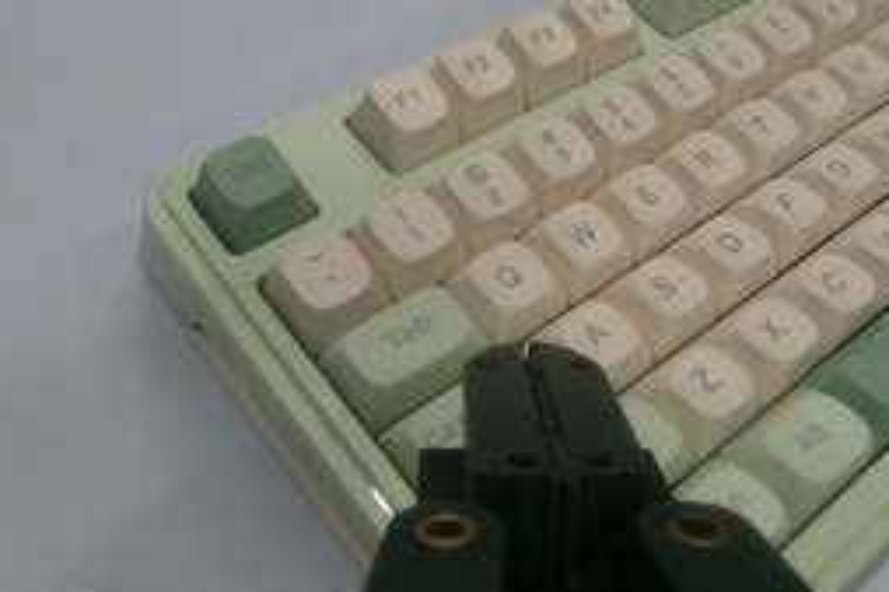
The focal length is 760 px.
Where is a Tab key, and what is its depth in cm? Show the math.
Location: (404, 345)
Endpoints: (348, 394), (468, 315)
Size in pixels = √((468 - 348)² + (394 - 315)²) = 144 px
Physical size ≈ 2.6 cm
Depth = focal length · physical size / size in pixels = 760 · 2.6 / 144 = 13.7 cm
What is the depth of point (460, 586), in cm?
6.3
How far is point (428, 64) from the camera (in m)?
0.168
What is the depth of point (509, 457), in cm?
8.0
